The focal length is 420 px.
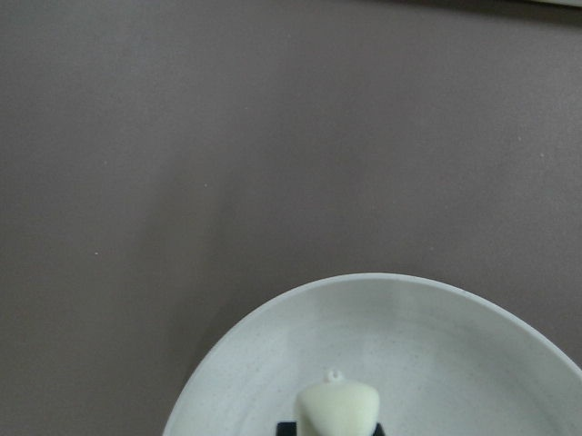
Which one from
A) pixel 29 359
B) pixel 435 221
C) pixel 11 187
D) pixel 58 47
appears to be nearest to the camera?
pixel 435 221

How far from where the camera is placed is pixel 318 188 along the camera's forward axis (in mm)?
251

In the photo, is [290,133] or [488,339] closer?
[488,339]

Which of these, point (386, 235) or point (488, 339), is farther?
point (386, 235)

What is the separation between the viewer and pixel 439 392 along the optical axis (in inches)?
7.68

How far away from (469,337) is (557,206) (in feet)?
0.289

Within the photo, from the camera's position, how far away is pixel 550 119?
237mm

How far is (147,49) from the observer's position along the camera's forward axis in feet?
1.056

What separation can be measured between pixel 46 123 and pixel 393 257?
0.892 feet

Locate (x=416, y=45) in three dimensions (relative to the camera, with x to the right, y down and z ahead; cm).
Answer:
(8.1, -11.1, 27.2)

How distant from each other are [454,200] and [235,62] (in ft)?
0.583

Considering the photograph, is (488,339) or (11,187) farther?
(11,187)

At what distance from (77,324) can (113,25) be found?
23.7cm

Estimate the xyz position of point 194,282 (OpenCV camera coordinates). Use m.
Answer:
(-0.057, 0.039, 0.246)

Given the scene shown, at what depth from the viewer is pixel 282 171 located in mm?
260

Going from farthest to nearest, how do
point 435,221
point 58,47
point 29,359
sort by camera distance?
1. point 58,47
2. point 29,359
3. point 435,221

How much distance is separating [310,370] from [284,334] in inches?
0.86

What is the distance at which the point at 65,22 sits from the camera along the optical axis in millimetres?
354

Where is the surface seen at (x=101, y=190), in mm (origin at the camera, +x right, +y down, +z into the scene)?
(-129, -18, 284)

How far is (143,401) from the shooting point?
0.748 ft

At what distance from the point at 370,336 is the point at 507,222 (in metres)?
0.095

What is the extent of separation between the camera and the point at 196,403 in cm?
19.5

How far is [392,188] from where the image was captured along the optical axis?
24.1 cm
